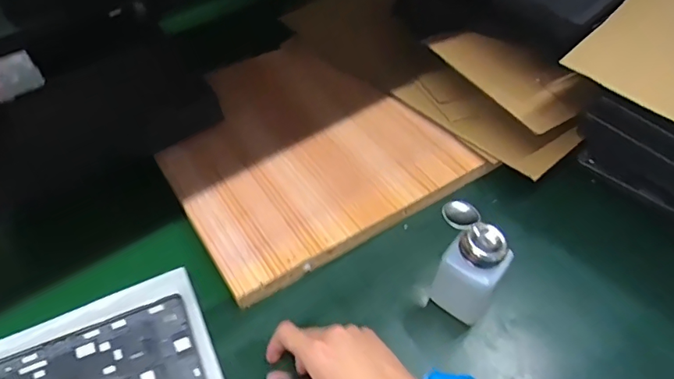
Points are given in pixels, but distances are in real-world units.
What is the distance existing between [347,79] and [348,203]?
0.751 ft

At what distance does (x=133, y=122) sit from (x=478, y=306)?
55.2 centimetres

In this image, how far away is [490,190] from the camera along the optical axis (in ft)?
1.960

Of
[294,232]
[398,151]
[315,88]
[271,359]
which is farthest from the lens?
[315,88]

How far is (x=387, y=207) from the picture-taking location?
1.817 ft

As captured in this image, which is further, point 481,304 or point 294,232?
point 294,232

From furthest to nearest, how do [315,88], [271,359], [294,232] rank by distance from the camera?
[315,88] → [294,232] → [271,359]

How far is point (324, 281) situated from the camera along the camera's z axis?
1.726 feet

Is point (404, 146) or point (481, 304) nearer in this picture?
point (481, 304)

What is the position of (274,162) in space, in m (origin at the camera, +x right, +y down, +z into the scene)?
(-0.077, -0.033, 0.610)

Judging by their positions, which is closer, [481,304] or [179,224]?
[481,304]

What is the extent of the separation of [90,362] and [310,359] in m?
0.219

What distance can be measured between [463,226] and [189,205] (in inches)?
12.06

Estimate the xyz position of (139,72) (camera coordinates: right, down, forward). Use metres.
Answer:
(-0.296, -0.175, 0.741)

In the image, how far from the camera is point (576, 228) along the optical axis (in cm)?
56.5

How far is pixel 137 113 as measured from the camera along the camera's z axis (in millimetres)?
736

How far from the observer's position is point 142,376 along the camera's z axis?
455 mm

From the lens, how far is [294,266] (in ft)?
1.667

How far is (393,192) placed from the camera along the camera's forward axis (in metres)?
0.572

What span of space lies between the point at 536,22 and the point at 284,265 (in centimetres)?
39.2

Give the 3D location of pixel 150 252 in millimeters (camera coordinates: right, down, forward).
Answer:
(-212, 71, 560)

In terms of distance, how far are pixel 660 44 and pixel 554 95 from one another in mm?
197

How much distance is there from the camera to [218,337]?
1.578ft
